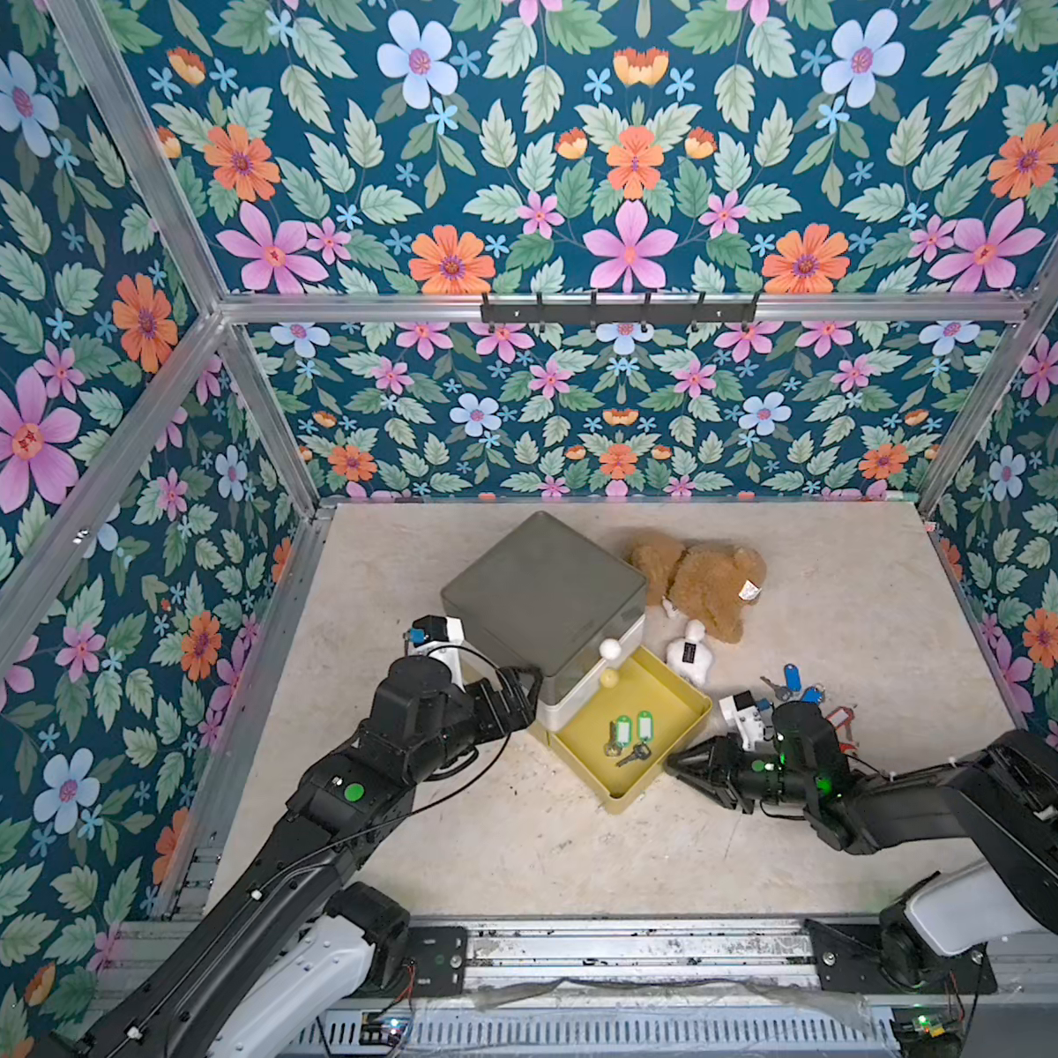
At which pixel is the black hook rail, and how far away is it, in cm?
(541, 314), 94.0 cm
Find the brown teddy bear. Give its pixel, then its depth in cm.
(708, 584), 97.0 cm
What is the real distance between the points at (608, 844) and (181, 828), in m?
0.599
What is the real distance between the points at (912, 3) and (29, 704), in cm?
118.4
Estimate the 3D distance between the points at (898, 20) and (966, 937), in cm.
94.4
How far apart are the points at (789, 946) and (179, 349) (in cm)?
109.3
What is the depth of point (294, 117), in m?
0.771
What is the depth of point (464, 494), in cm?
126.2
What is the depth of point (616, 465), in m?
1.215
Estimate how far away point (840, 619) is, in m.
1.077
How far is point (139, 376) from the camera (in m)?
0.822
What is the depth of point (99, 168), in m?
0.751
